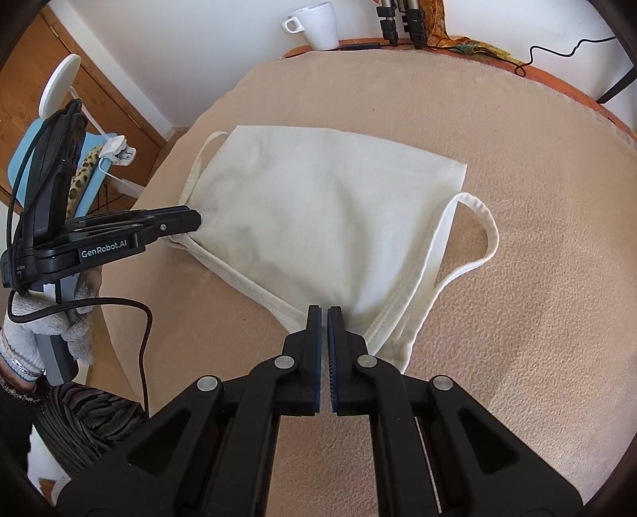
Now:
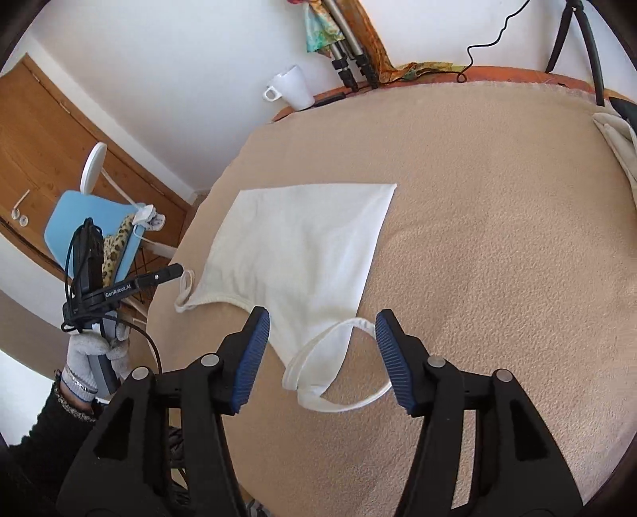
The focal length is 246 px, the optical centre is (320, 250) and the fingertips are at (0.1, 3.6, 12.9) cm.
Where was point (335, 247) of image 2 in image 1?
[391, 230]
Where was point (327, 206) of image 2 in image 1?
[375, 168]
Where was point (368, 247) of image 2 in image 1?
[437, 243]
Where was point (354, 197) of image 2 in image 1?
[416, 164]
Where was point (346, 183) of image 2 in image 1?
[401, 144]
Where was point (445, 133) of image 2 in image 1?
[514, 124]
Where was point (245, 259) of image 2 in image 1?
[246, 215]
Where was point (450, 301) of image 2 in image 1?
[522, 335]
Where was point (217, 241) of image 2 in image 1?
[204, 183]
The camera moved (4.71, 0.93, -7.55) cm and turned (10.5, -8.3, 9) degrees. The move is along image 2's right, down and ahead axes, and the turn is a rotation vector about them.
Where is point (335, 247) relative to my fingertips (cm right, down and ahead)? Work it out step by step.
In image 1: (391, 230)
Lens distortion: small
Without the rotation = (391, 230) rotated by (-10.5, 8.3, -9) degrees = (431, 261)
Parallax in x = 431 - 335 = 96 px
Pixels from centre = 431 - 320 = 111 px
Depth = (focal length * move right - pixels from centre * move ahead) / parallax = (246 * 4.71 - 111 * (-7.55)) / 96 = (1158.66 - (-838.05)) / 96 = 1996.71 / 96 = 20.8 cm
Right of the camera = (x - centre x) * depth / focal length = (335 - 320) * 20.8 / 246 = 1.3 cm
Down from the camera = (y - centre y) * depth / focal length = (247 - 250) * 20.8 / 246 = -0.3 cm
Offset = (right, down, depth) - fingertips = (1.3, -0.3, 20.8) - (0.1, 3.6, 12.9) = (1.2, -3.9, 7.9) cm
Is that point where the fingertips would close? no
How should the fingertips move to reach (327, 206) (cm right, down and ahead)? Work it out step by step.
In image 1: (375, 168)
Lens distortion: small
Without the rotation = (375, 168) rotated by (-10.5, 8.3, -9) degrees = (400, 203)
Parallax in x = 400 - 327 = 73 px
Pixels from centre = 400 - 320 = 80 px
Depth = (focal length * move right - pixels from centre * move ahead) / parallax = (246 * 4.71 - 80 * (-7.55)) / 73 = (1158.66 - (-604)) / 73 = 1762.66 / 73 = 24.1 cm
Right of the camera = (x - centre x) * depth / focal length = (327 - 320) * 24.1 / 246 = 0.7 cm
Down from the camera = (y - centre y) * depth / focal length = (206 - 250) * 24.1 / 246 = -4.3 cm
Offset = (right, down, depth) - fingertips = (0.7, -4.3, 24.1) - (0.1, 3.6, 12.9) = (0.6, -7.9, 11.2) cm
Is that point where the fingertips would close? no
